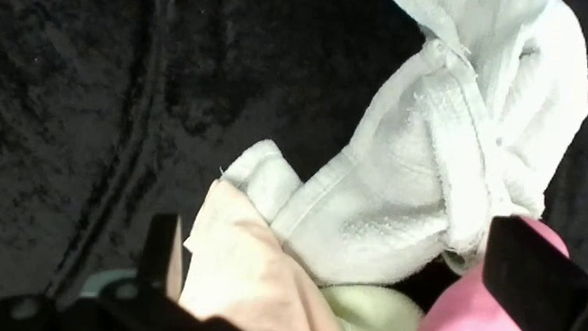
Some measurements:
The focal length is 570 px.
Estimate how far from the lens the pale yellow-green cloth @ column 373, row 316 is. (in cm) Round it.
38

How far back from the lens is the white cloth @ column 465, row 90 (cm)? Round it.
34

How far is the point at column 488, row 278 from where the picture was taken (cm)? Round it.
17

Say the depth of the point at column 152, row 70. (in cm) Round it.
38

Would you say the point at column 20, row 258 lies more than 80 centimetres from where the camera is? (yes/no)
No.

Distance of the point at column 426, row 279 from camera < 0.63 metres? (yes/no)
Yes.

